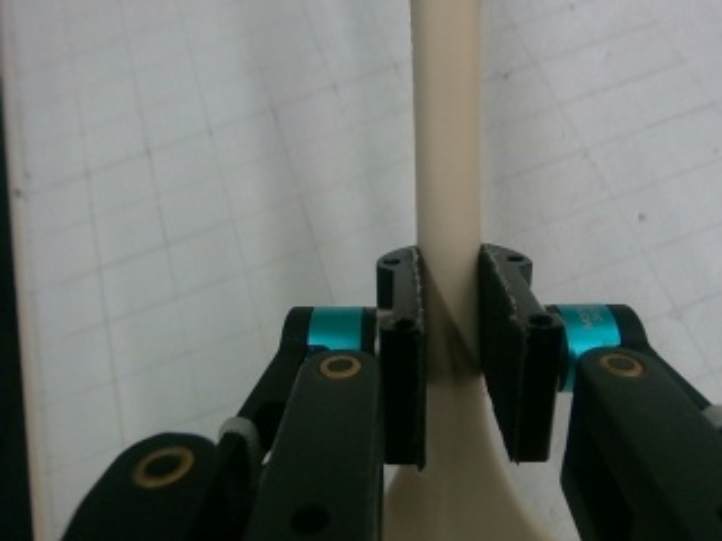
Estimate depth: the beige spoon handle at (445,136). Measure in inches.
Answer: 3.6 inches.
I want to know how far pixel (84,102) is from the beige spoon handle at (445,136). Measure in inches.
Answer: Around 6.5 inches, point to point.
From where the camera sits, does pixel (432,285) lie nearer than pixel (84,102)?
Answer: Yes.
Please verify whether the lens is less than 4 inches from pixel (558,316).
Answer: Yes.
